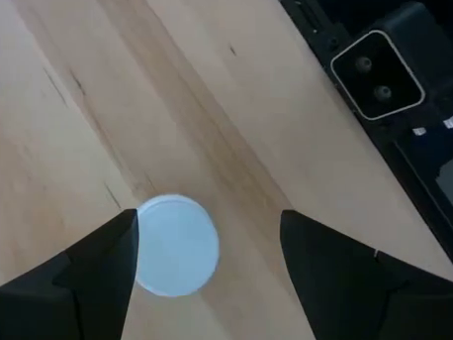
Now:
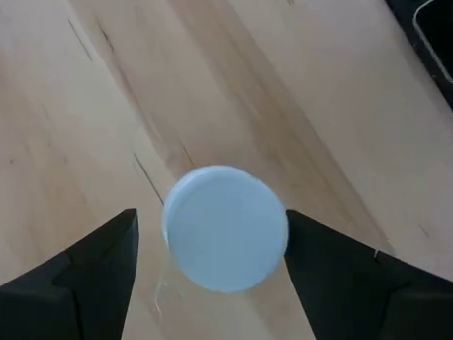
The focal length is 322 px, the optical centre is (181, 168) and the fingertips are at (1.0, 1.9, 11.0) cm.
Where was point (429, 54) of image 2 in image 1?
[346, 94]
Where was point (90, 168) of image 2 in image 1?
[67, 197]
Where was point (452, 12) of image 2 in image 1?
[356, 65]
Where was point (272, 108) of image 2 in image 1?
[222, 143]
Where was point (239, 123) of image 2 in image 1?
[195, 156]
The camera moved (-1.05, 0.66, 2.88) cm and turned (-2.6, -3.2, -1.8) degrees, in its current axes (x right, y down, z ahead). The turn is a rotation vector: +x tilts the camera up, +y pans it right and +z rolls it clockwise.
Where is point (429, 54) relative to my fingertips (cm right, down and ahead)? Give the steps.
Match in image 1: (346, 94)
Lens distortion: small
Corrected for the turn = (346, 94) rotated by (2.6, 3.2, 1.8) degrees = (374, 82)
Parallax in x = 374 - 429 = -55 px
Pixels from centre = 374 - 181 = 193 px
Depth = (focal length × move right - pixels from centre × move ahead) / parallax = (322 × (-1.05) - 193 × 2.88) / (-55) = (-338.1 - 555.84) / (-55) = -893.94 / (-55) = 16.3 cm
Right of the camera ≈ 12.8 cm
Down from the camera ≈ -5.9 cm
Offset = (right, down, depth) - fingertips = (12.8, -5.9, 16.3) - (1.0, 1.9, 11.0) = (11.8, -7.8, 5.3) cm
Would the fingertips close on that exact spot? no
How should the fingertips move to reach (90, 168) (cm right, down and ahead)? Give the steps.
Match in image 1: (67, 197)
Lens distortion: small
Corrected for the turn = (67, 197) rotated by (2.6, 3.2, 1.8) degrees = (87, 179)
Parallax in y = 179 - 168 = 11 px
Pixels from centre = 179 - 168 = 11 px
Depth = (focal length × move down - pixels from centre × move ahead) / parallax = (322 × 0.66 - 11 × 2.88) / 11 = (212.52 - 31.68) / 11 = 180.84 / 11 = 16.4 cm
Right of the camera = (x - centre x) × depth / focal length = (90 - 181) × 16.4 / 322 = -4.6 cm
Down from the camera = (y - centre y) × depth / focal length = (168 - 168) × 16.4 / 322 = 0.0 cm
Offset = (right, down, depth) - fingertips = (-4.6, 0.0, 16.4) - (1.0, 1.9, 11.0) = (-5.6, -1.9, 5.4) cm
Would the fingertips close on that exact spot? no
